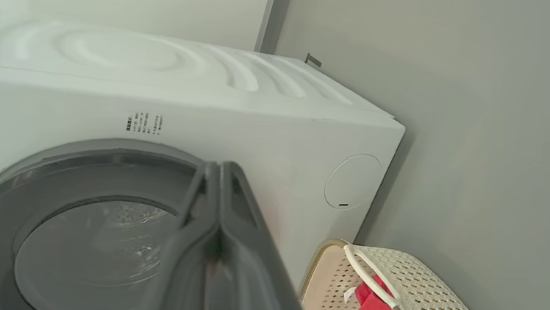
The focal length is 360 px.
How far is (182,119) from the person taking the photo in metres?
0.365

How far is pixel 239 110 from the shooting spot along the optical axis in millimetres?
383

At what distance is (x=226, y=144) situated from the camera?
15.62 inches

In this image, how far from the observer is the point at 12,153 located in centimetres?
31.9

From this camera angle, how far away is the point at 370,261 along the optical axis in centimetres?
42.8

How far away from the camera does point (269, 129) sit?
0.405 m

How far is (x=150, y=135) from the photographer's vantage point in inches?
14.19

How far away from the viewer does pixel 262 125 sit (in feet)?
1.314

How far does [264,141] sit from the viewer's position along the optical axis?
411mm

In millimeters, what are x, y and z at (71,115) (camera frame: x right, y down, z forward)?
(-196, -38, 322)

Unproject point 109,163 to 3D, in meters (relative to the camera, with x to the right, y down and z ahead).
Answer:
(-0.160, 0.009, 0.333)

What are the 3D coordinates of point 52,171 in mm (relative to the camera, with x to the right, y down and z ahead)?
(-213, 17, 317)
